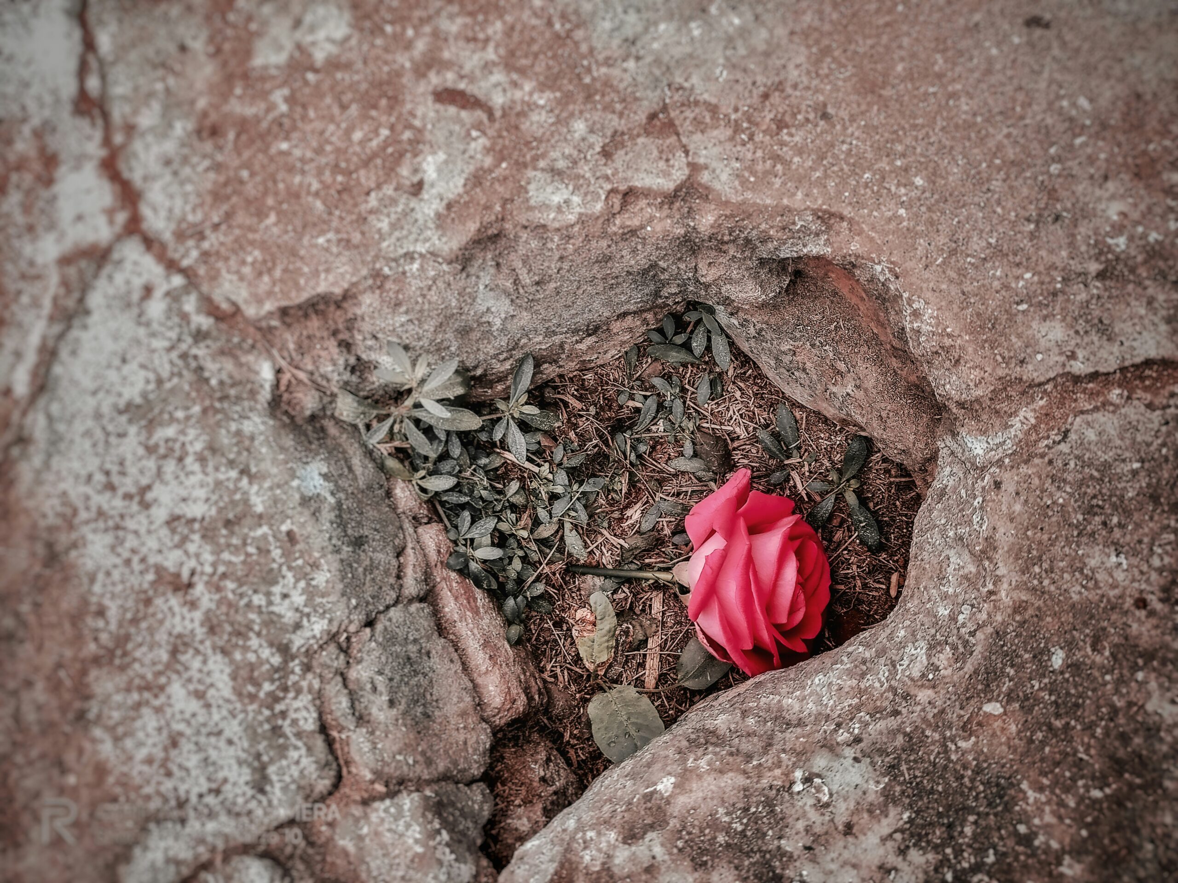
Out of the pink rose and the plant stem @ (622, 572), closest to the camera is the pink rose.
Out of point (229, 111) and the rose petal @ (707, 596), closest to the camera is point (229, 111).
Out of point (374, 225) and the weathered rock @ (474, 624), closest to the camera is point (374, 225).
By my estimate, point (1035, 352) is 11.0 inches from the camera.
The range from the camera to point (366, 185) is 11.2 inches.
The weathered rock @ (474, 624) lies at a distance from the rose petal @ (707, 596) of about 3.5 inches.
As the crow flies, the pink rose @ (755, 577) to the plant stem @ (622, 572) is 3.0 inches.
